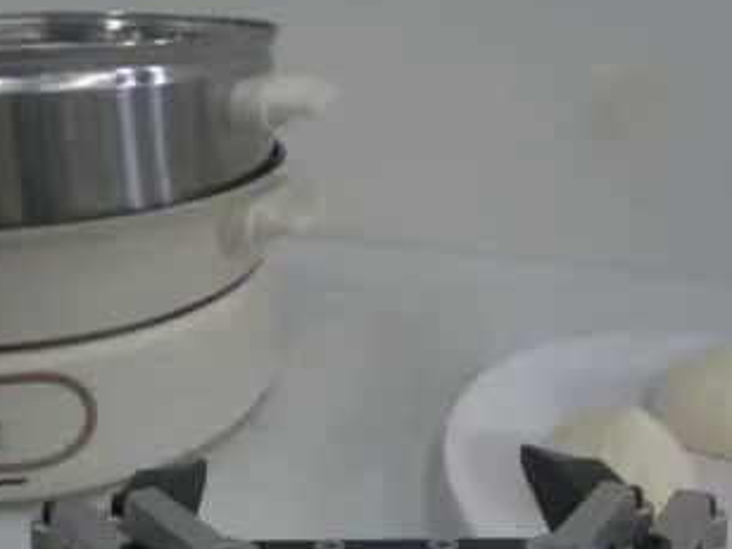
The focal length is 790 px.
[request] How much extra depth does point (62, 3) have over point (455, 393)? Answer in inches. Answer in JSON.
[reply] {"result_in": 10.0}
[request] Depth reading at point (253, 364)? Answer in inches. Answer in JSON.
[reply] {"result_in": 17.8}
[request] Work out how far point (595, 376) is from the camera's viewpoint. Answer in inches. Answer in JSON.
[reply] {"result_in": 19.6}
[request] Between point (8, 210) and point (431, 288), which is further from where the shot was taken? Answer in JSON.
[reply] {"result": "point (431, 288)"}
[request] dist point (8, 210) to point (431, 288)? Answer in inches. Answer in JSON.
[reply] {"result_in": 16.2}
